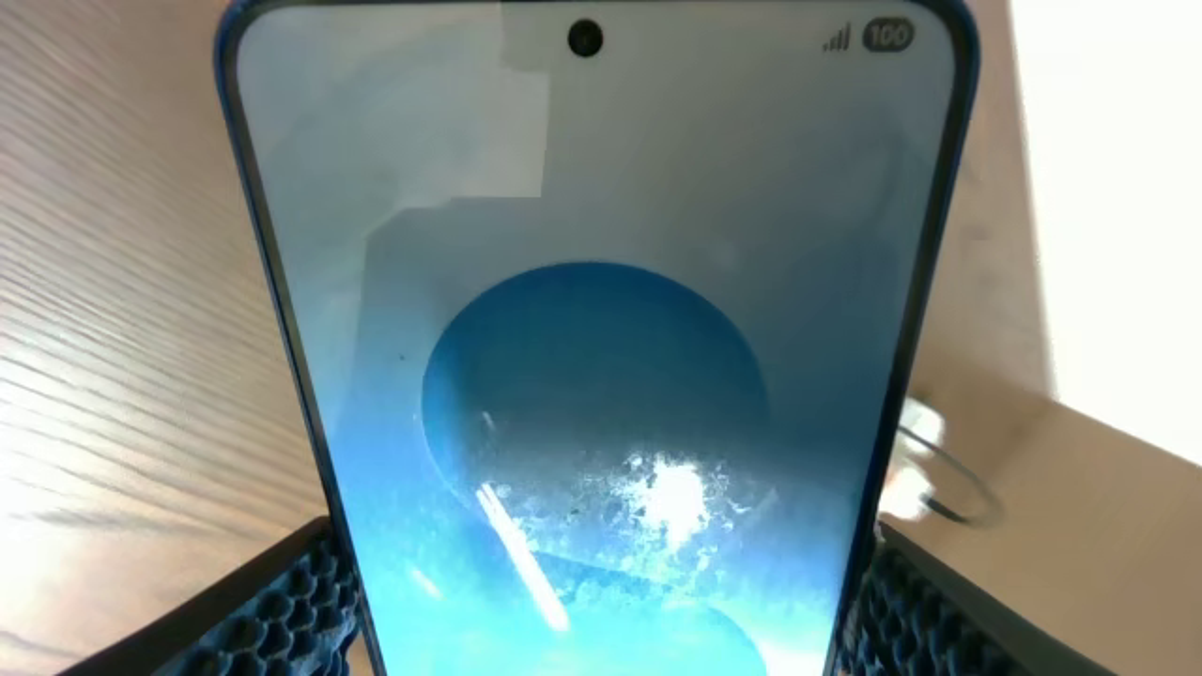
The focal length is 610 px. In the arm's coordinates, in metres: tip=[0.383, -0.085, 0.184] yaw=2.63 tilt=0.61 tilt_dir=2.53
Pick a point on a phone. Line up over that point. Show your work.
Phone: at (598, 198)
Spot straight below the gripper: (599, 555)
Gap right in the picture ~ -0.001 m
Gap up in the picture ~ 0.058 m
Picture right, in the arm's axes = (cos(yaw), sin(yaw)) = (cos(2.63), sin(2.63)) = (-0.872, 0.490)
Picture up, in the arm's axes = (-sin(yaw), cos(yaw)) = (-0.490, -0.872)
Move = gap right * picture right + gap up * picture up = -0.001 * (-0.872, 0.490) + 0.058 * (-0.490, -0.872) = (-0.028, -0.051) m
New position = tip + move = (0.383, -0.085) + (-0.028, -0.051) = (0.355, -0.136) m
Length of the move = sqrt((-0.028)**2 + (-0.051)**2) = 0.058 m
Lined up to begin with (within 0.02 m)? 0.058 >= 0.02, so no
